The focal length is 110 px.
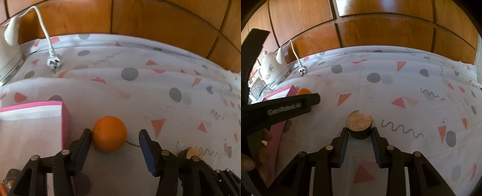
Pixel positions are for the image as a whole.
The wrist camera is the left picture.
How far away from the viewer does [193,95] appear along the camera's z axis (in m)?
0.20

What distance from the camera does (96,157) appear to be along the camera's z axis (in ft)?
0.36

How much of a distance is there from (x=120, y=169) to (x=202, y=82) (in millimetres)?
259

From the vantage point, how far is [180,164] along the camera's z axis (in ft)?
0.20

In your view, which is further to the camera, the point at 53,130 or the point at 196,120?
the point at 196,120

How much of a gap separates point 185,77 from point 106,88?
0.550ft

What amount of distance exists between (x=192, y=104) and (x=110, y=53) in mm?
216

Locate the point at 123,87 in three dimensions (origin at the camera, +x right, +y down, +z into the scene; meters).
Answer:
(0.005, -0.017, 0.181)

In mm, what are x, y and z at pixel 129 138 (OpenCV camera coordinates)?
(13, 52, 135)

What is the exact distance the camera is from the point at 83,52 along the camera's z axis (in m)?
0.24

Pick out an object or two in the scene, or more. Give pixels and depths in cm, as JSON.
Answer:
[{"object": "pink tray", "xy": [65, 120], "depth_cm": 11.2}]

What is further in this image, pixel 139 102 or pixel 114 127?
pixel 139 102

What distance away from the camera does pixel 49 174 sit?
0.08 metres

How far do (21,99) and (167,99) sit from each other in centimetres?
26.9

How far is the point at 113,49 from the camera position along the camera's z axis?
0.25 meters

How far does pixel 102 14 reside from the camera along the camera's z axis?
22.7 centimetres

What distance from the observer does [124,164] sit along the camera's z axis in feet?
0.36

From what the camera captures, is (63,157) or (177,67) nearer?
(63,157)
